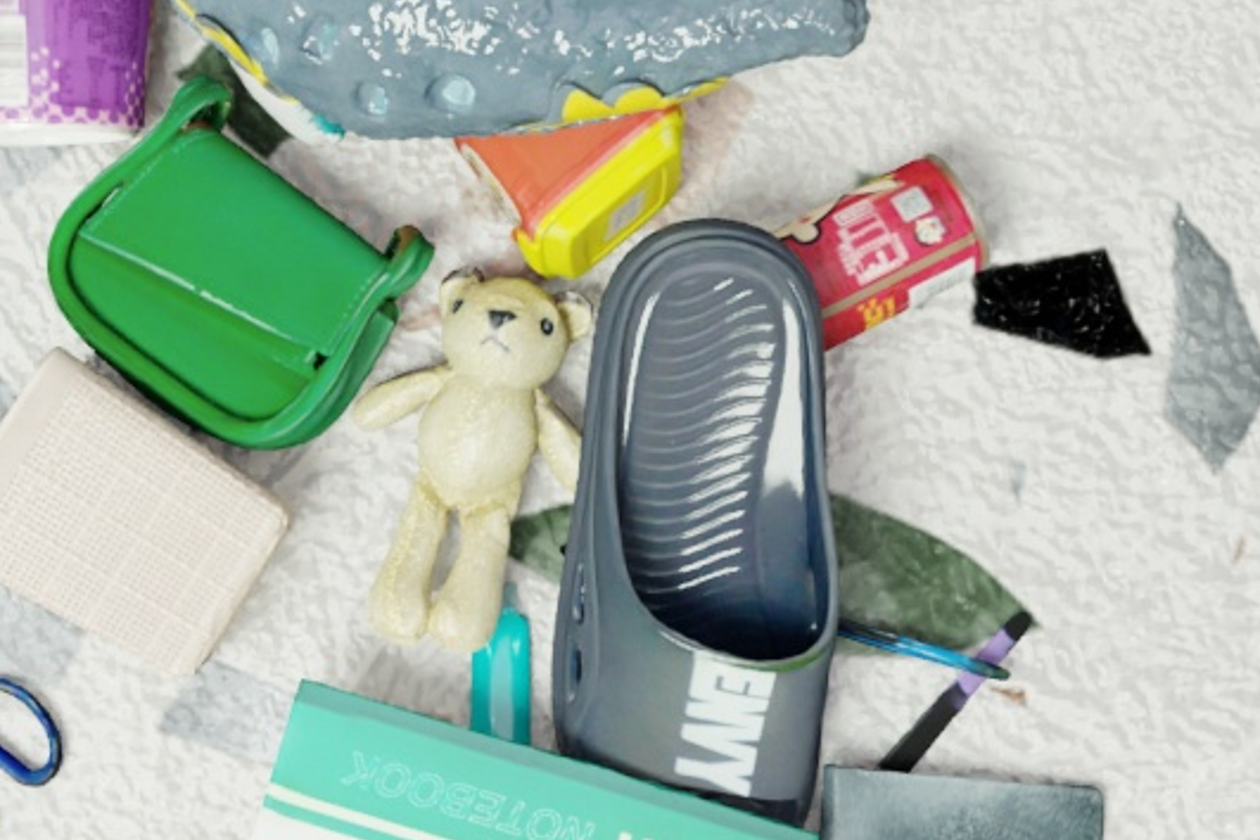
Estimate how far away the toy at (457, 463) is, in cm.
86.3
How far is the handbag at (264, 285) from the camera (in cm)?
86.7
